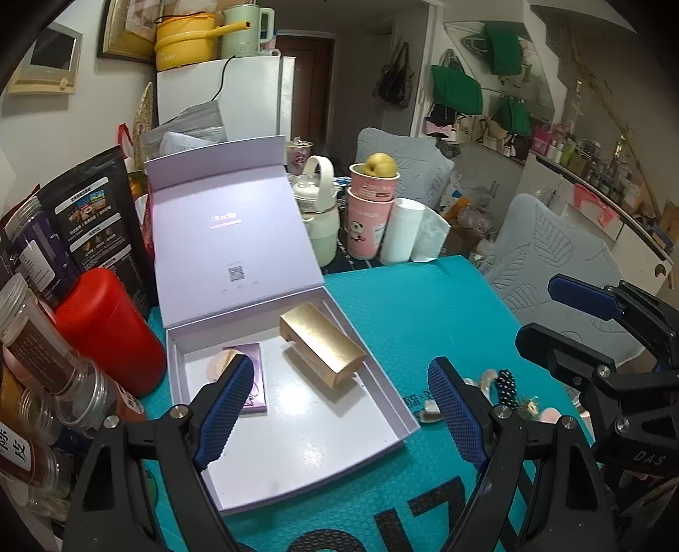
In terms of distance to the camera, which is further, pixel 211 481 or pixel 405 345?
pixel 405 345

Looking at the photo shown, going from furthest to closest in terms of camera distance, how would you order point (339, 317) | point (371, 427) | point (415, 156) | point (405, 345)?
point (415, 156)
point (405, 345)
point (339, 317)
point (371, 427)

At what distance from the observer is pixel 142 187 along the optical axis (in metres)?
0.415

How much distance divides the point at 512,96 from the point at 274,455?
2768 mm

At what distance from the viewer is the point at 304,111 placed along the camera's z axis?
3126 millimetres

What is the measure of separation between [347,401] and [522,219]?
529mm

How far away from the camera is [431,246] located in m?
0.477

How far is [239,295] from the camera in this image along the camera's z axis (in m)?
0.312

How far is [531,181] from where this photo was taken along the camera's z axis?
4.010 feet

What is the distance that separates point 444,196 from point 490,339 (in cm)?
192.2

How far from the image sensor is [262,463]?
0.733 feet

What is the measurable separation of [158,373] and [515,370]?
522mm

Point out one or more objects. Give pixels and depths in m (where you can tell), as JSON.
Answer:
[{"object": "pale round puff", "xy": [217, 363], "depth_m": 0.279}, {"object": "gold box", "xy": [322, 345], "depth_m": 0.277}, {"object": "lilac gift box", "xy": [394, 403], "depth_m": 0.252}, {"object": "teal mat", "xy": [423, 305], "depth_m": 0.420}, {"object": "black dotted hair clip", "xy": [507, 386], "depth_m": 0.289}, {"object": "small purple box", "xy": [258, 384]}]

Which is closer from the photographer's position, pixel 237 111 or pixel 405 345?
pixel 405 345

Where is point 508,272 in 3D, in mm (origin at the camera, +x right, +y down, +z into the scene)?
(392, -34, 507)

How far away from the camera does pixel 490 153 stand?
174.3 centimetres

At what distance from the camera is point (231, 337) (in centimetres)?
33.1

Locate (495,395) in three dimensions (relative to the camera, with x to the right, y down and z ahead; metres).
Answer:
(0.225, 0.155, 0.301)
